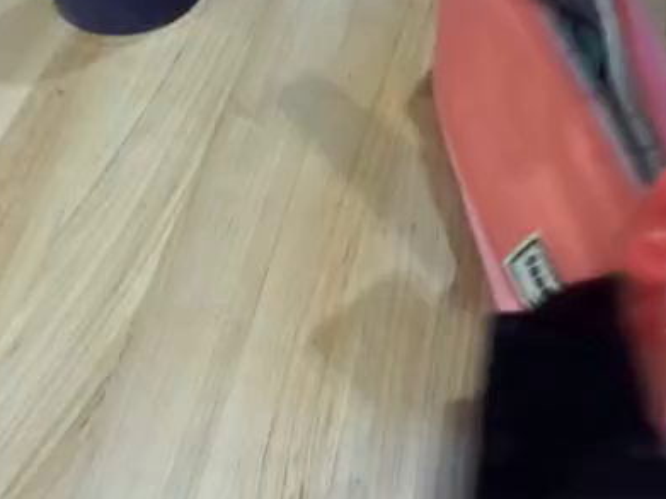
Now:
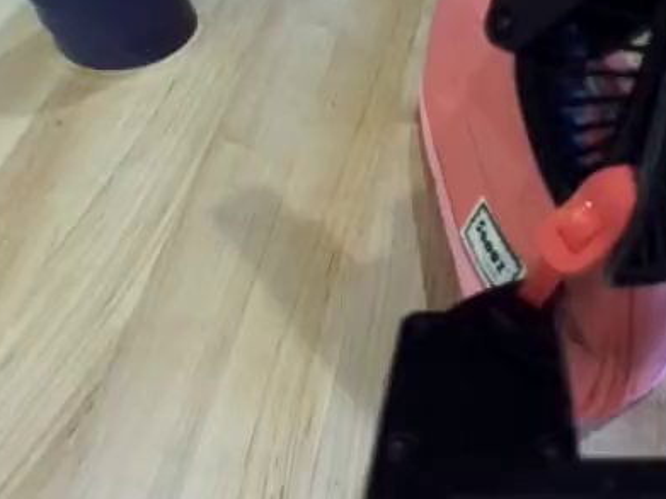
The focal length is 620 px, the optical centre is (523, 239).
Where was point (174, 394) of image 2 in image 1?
[188, 385]
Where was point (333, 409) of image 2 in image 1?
[352, 403]
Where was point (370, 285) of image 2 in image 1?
[390, 272]
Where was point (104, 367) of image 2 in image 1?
[115, 355]
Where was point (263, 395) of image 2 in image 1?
[280, 388]
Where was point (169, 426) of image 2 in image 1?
[184, 419]
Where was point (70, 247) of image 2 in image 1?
[76, 227]
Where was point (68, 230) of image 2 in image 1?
[74, 209]
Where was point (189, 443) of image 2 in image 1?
[205, 437]
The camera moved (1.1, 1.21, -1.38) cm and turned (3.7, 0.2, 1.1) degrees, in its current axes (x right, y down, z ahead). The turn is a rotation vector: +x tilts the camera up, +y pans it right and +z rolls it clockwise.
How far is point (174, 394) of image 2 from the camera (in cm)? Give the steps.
Match in image 1: (188, 385)
Lens distortion: small
Corrected for the turn = (188, 385) rotated by (-3.7, -0.2, -1.1) degrees = (182, 435)
Disparity in y = 435 - 394 = 41 px
Pixels from centre = 435 - 239 = 196 px
Depth = (focal length * move down - pixels from centre * move ahead) / disparity = (620 * 1.21 - 196 * (-1.38)) / 41 = (750.2 - (-270.48)) / 41 = 1020.68 / 41 = 24.9 cm
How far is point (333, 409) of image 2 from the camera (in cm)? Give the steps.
Match in image 1: (352, 403)
Lens distortion: small
Corrected for the turn = (352, 403) rotated by (-3.7, -0.2, -1.1) degrees = (350, 450)
Disparity in y = 450 - 409 = 41 px
Pixels from centre = 450 - 239 = 211 px
Depth = (focal length * move down - pixels from centre * move ahead) / disparity = (620 * 1.21 - 211 * (-1.38)) / 41 = (750.2 - (-291.18)) / 41 = 1041.38 / 41 = 25.4 cm
